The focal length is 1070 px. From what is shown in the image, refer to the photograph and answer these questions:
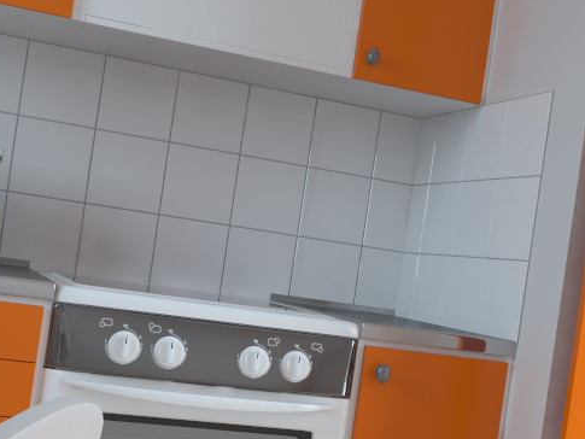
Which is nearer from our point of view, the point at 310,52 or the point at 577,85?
the point at 577,85

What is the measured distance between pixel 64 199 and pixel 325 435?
0.94 metres

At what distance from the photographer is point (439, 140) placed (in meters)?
2.82

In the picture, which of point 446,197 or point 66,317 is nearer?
point 66,317

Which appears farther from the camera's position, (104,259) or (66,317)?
(104,259)

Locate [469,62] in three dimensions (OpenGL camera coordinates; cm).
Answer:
(43, 38, -260)

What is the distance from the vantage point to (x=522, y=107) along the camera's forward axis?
2426 mm

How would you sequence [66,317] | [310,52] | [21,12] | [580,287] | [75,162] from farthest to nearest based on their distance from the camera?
1. [75,162]
2. [310,52]
3. [21,12]
4. [580,287]
5. [66,317]

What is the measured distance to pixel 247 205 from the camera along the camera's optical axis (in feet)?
9.19

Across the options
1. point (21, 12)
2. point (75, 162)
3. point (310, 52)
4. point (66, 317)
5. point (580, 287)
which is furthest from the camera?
point (75, 162)

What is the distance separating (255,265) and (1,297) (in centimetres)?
94

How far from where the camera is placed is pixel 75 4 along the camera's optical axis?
233 centimetres

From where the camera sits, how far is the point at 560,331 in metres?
2.16

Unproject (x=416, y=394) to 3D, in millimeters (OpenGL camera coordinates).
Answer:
(261, -368, -2219)

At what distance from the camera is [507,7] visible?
259cm

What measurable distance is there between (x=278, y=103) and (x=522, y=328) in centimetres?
94

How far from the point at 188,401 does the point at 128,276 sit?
2.46ft

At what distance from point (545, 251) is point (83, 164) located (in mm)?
1154

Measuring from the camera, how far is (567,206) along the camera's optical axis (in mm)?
2192

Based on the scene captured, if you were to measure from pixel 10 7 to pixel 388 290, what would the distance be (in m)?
1.24

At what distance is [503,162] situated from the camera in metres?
2.47

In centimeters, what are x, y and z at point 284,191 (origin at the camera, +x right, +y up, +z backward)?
(-2, 7, -283)

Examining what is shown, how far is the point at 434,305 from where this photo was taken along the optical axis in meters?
2.69
